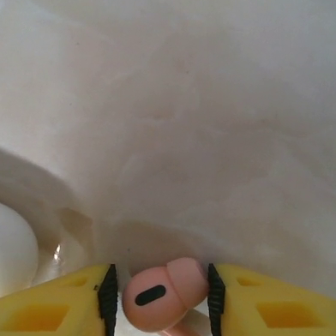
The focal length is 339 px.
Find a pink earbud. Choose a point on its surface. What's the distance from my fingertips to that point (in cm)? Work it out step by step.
Where the fingertips would meet: at (163, 281), depth ≈ 9.3 cm
Pink earbud: at (163, 291), depth ≈ 8.6 cm
Forward = object depth - fingertip depth = 8.6 - 9.3 = -0.7 cm
Right of the fingertips ≈ 0.0 cm
Down from the fingertips ≈ 0.0 cm
Straight-line distance = √(forward² + right² + down²) = √((-0.7)² + 0.0² + 0.0²) = 0.7 cm
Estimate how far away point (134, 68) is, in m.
0.082
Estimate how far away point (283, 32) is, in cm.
7.9
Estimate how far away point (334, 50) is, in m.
0.079
